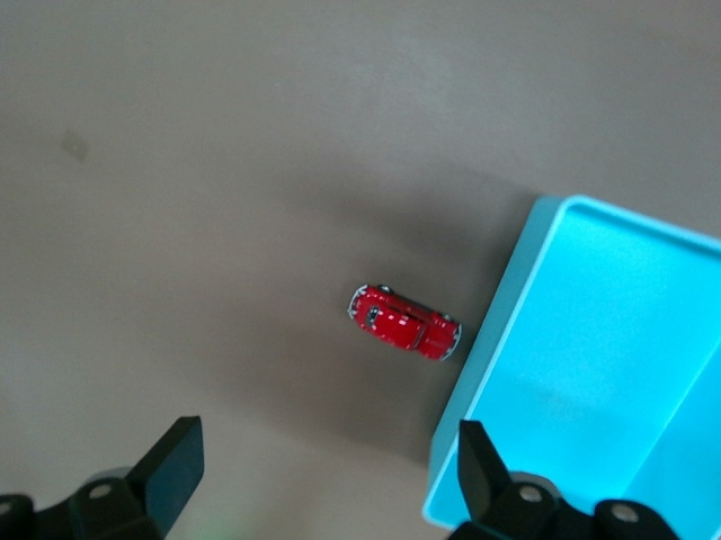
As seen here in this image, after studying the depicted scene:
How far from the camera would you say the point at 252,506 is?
555 mm

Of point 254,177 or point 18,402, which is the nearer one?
point 254,177

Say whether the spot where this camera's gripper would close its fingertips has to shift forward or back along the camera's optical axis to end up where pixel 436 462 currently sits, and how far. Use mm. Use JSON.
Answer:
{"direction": "forward", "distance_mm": 254}

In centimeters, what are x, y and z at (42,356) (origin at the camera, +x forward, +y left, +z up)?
(53.0, 39.4, -10.4)

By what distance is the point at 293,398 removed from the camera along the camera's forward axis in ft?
1.65

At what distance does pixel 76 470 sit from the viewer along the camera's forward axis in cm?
57.6

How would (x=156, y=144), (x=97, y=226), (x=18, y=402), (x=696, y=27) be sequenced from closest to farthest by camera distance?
(x=696, y=27), (x=156, y=144), (x=97, y=226), (x=18, y=402)

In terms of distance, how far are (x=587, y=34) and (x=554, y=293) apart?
0.23 meters

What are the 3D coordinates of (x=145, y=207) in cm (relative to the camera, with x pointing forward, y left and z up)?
(45.8, 22.9, 6.8)

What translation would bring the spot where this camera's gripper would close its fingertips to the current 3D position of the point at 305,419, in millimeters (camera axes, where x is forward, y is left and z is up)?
(343, 56, -112)

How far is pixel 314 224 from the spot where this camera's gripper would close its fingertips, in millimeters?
299

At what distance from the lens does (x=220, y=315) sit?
48.3 centimetres

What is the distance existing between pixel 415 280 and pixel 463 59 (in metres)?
0.21

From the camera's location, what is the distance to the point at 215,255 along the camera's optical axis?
0.46 metres

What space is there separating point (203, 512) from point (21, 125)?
506mm

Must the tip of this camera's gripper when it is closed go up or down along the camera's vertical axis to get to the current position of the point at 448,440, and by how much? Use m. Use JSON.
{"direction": "down", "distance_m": 0.097}

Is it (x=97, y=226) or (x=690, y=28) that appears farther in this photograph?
(x=97, y=226)

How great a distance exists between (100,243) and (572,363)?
1.712 ft

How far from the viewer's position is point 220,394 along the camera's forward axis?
0.51 m

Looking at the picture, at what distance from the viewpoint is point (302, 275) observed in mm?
458

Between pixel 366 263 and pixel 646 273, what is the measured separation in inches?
10.57

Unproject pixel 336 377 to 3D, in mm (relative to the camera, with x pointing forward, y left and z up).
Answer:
(487, 30, -118)

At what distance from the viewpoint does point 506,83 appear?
1.254 ft

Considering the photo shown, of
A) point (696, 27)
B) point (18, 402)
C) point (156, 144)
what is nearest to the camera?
point (696, 27)

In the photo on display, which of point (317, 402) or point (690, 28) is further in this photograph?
point (317, 402)

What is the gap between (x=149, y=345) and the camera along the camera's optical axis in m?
0.51

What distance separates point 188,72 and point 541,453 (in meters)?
0.54
